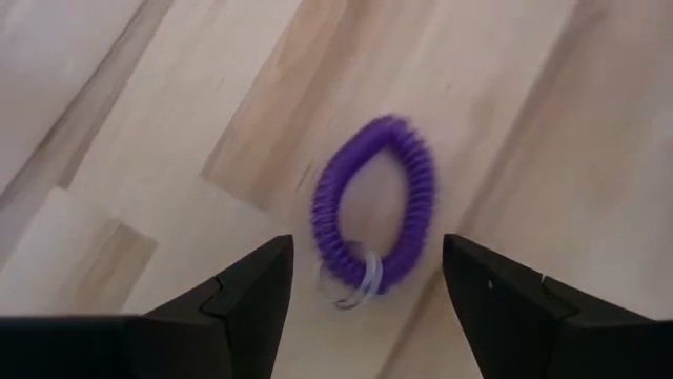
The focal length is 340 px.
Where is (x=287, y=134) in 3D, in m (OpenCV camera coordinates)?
(-0.019, -0.021, 0.126)

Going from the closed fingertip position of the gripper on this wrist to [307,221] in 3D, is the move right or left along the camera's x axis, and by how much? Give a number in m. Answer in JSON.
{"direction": "left", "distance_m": 0.022}

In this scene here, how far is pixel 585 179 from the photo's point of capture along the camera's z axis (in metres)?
0.123

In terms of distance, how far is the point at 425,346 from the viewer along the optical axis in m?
0.120

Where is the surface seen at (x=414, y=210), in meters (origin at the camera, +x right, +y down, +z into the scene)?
(0.026, 0.006, 0.119)

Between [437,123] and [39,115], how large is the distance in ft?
0.493

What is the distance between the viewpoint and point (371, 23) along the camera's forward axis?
0.422 ft

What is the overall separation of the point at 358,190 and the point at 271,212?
3.2 cm

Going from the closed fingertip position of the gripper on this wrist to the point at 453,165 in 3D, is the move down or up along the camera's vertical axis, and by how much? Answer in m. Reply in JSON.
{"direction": "up", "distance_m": 0.029}

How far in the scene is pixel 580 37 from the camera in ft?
0.418

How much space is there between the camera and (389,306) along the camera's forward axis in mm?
121

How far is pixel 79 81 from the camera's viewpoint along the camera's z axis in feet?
0.422

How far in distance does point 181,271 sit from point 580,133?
155mm

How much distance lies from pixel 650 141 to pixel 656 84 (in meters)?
0.022

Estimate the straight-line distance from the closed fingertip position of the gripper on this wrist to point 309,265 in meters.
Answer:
0.025

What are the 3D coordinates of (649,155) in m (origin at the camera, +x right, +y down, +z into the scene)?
(0.114, -0.014, 0.124)

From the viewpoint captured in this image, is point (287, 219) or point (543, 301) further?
point (287, 219)

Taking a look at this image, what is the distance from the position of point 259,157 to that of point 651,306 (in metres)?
0.150

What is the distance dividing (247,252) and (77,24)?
0.111 metres

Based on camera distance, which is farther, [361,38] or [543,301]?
[361,38]

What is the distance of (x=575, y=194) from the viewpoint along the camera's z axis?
123mm

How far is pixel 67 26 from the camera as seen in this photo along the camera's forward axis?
0.428 ft

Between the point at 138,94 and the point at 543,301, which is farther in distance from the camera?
the point at 138,94

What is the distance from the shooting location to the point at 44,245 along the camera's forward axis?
0.406 feet

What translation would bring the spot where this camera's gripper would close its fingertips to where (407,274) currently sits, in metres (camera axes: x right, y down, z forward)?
(0.013, 0.009, 0.008)
